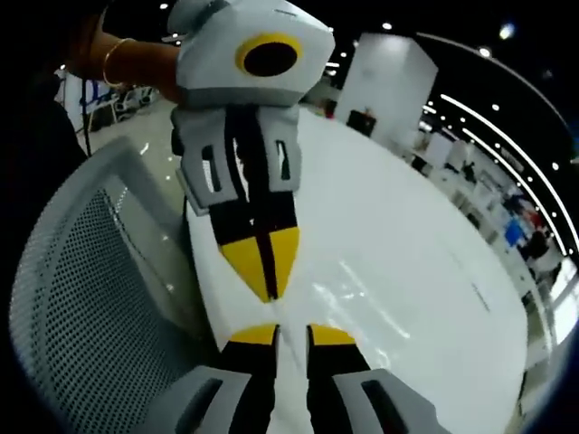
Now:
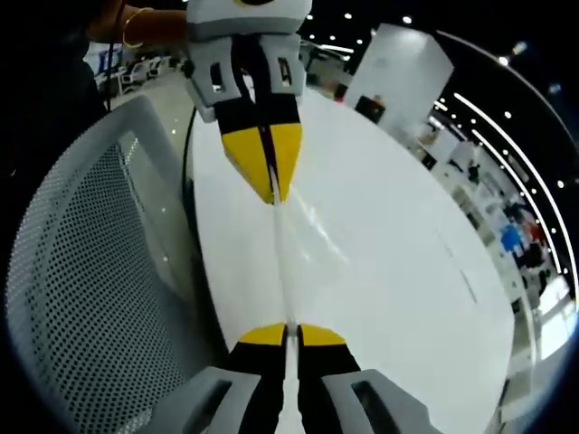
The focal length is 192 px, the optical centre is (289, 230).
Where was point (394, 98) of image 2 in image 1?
[384, 108]
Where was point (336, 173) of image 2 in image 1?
[335, 197]
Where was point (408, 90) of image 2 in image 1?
[396, 99]
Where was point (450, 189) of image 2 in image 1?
[449, 194]
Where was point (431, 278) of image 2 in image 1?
[441, 294]
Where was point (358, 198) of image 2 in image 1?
[361, 222]
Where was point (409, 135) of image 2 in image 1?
[402, 143]
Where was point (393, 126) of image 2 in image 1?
[385, 136]
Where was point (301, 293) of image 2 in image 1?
hidden
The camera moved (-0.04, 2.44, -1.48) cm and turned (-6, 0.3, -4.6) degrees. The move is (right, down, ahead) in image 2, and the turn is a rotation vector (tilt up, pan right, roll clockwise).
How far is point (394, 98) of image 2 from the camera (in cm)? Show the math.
In image 1: (384, 108)
Lens distortion: too large to triangulate
Estimated depth ≈ 171.4 cm
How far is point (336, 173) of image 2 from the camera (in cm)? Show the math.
In image 1: (335, 197)
Lens distortion: small
With the camera's turn undone = (335, 197) rotated by (6, -0.3, 4.6) degrees = (338, 180)
Shift in y = 180 − 173 = 7 px, too small to triangulate
Estimated depth ≈ 42.4 cm
